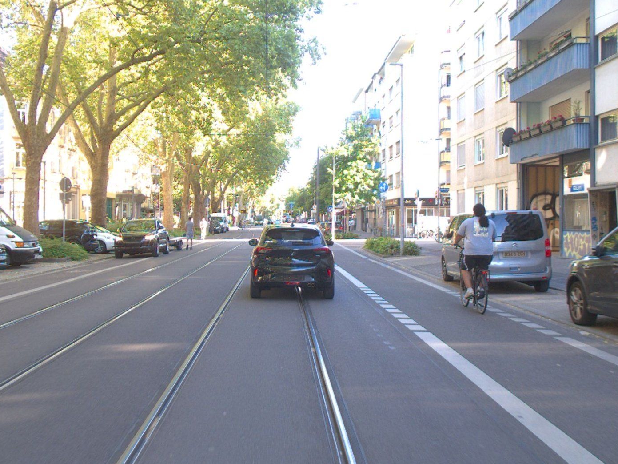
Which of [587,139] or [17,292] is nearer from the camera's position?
[17,292]

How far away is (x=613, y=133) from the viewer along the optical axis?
25.5 meters

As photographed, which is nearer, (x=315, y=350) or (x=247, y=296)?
(x=315, y=350)

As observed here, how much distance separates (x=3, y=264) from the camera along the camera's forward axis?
2217 cm

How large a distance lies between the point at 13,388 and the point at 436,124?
60.5 meters

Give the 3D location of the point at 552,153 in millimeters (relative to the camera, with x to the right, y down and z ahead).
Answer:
(9434, -2887, 27868)

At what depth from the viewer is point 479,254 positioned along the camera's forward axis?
503 inches

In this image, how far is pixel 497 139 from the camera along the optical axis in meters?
36.8

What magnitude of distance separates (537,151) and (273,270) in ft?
62.6

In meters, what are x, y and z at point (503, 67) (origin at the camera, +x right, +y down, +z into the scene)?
(9.69, -7.81, 35.88)

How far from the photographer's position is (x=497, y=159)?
36594 millimetres

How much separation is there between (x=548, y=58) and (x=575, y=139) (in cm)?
413

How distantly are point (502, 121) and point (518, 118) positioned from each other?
8.33 feet

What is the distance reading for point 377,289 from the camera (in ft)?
55.6

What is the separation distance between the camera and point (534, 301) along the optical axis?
1482 centimetres

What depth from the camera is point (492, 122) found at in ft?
122

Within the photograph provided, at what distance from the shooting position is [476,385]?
7007 millimetres

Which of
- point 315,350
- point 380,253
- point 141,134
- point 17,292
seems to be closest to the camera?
point 315,350

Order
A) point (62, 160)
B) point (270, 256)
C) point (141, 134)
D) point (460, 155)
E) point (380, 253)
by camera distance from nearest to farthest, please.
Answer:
point (270, 256) → point (380, 253) → point (460, 155) → point (141, 134) → point (62, 160)

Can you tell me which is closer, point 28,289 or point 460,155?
point 28,289

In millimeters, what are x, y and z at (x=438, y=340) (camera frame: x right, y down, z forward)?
(1712, 1372, 9577)

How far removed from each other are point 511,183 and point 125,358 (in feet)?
95.2

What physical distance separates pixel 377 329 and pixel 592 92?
1855cm
